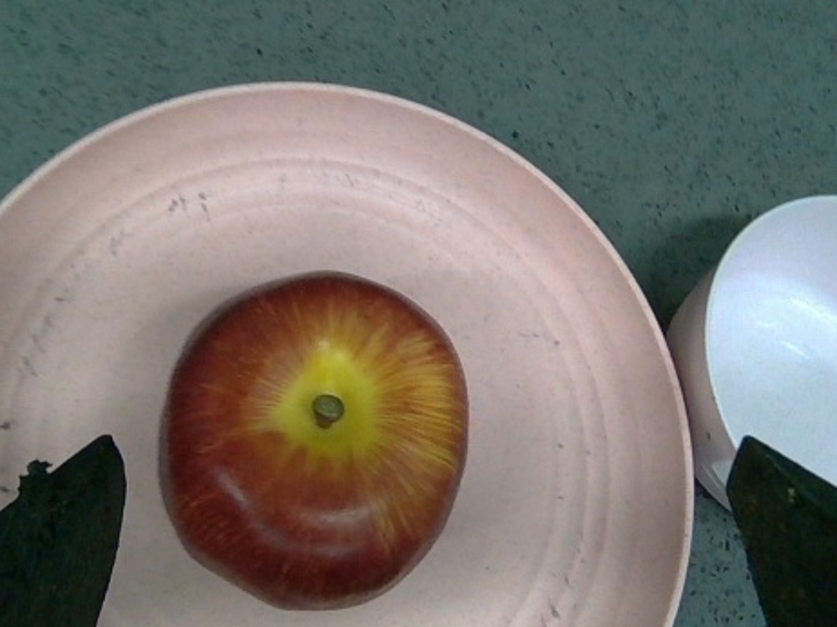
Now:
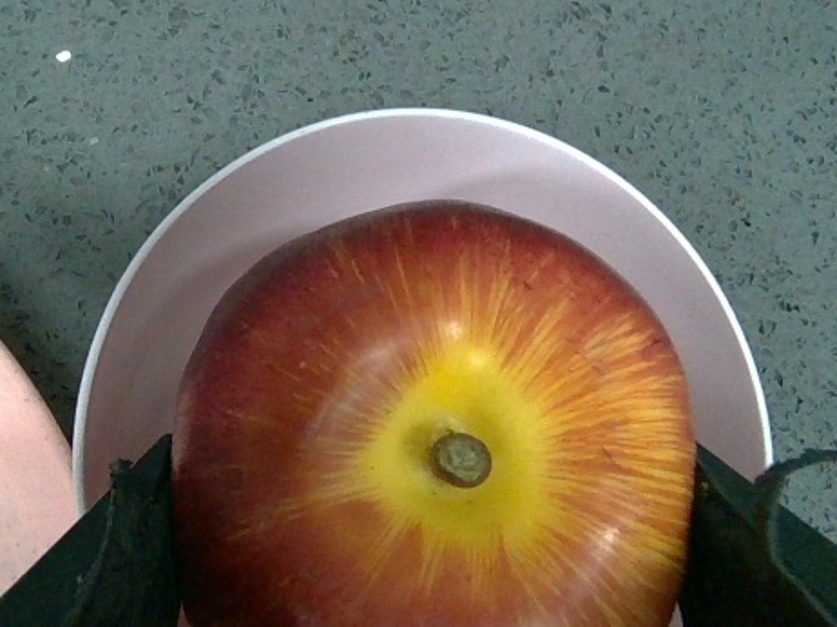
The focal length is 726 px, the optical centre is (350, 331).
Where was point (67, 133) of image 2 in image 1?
[602, 174]
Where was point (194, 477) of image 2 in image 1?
on the gripper
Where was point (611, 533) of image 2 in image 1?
moved
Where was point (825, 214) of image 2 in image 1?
out of view
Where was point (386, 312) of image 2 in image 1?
moved
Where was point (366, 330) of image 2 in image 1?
moved
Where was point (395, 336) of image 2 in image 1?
moved
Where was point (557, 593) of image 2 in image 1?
moved
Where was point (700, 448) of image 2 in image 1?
on the gripper
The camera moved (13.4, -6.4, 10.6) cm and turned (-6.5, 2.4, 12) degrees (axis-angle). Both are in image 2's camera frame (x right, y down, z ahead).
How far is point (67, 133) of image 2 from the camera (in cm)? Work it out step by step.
In image 1: (602, 174)
Lens distortion: small
Corrected for the turn = (602, 174) rotated by (6.5, -2.4, -12) degrees = (529, 41)
Parallax in x = 529 − 67 = 462 px
Pixels from centre = 529 − 350 = 179 px
Depth = (focal length × move right − pixels from centre × move ahead) / parallax = (726 × 13.4 − 179 × 10.6) / 462 = (9728.4 − 1897.4) / 462 = 7831 / 462 = 17.0 cm
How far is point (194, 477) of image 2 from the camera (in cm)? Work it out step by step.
In image 1: it moves with the camera, so can't triangulate
Depth by eye ≈ 8.5 cm
